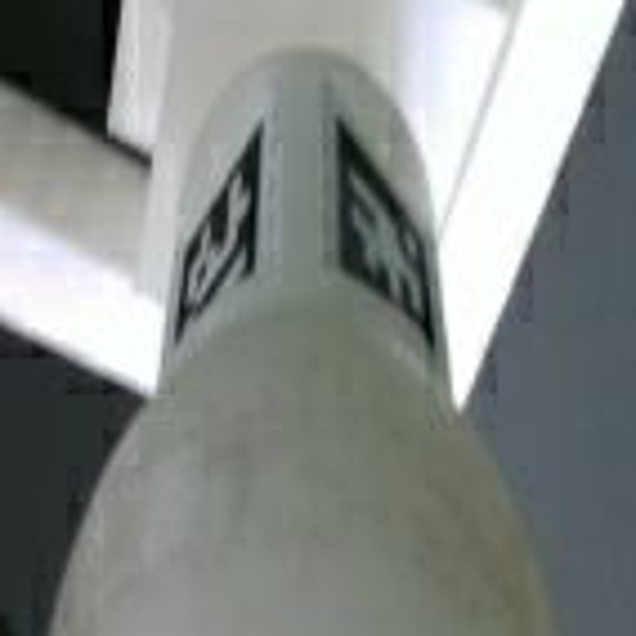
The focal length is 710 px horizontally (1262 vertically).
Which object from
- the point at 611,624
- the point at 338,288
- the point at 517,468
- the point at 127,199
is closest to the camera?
the point at 338,288

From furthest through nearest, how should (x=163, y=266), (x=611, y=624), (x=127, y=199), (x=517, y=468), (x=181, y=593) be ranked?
(x=611, y=624), (x=517, y=468), (x=127, y=199), (x=163, y=266), (x=181, y=593)

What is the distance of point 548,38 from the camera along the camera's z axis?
0.162m

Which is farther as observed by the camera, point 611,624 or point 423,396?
point 611,624

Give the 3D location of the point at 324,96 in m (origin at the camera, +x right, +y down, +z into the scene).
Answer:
(0.001, -0.019, 0.110)

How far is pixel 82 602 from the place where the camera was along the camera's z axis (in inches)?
2.72

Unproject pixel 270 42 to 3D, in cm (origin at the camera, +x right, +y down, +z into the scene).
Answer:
(-0.8, -2.8, 12.7)

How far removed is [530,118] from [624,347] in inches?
3.28

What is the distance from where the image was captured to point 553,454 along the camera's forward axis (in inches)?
9.60

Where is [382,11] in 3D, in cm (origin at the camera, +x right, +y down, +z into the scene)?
(1.2, -3.1, 12.6)

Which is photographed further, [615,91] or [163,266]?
[615,91]

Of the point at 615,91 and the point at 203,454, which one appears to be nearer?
the point at 203,454

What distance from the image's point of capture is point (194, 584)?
0.063 meters

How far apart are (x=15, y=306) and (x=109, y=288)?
0.082ft

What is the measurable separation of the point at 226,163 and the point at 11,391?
0.146m

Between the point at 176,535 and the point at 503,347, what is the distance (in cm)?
17.9

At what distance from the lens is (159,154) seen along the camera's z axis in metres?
0.135

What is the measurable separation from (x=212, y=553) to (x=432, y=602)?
2.0 cm

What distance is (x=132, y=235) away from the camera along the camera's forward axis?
0.592 ft

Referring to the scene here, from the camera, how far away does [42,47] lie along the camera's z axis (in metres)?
0.190

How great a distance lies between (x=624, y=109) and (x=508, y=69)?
0.184 ft

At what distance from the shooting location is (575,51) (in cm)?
16.3

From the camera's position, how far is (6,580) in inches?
10.13
